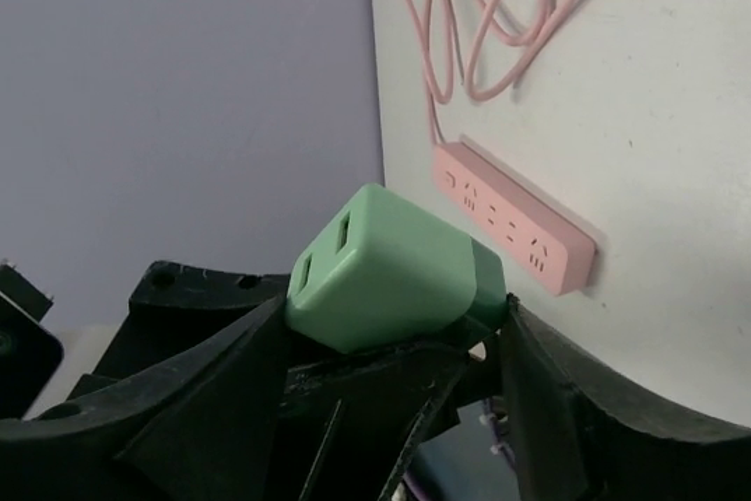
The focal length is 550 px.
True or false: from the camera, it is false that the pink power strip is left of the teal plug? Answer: true
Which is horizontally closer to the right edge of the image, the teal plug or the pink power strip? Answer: the pink power strip
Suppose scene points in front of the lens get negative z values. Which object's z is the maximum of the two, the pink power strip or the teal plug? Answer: the teal plug
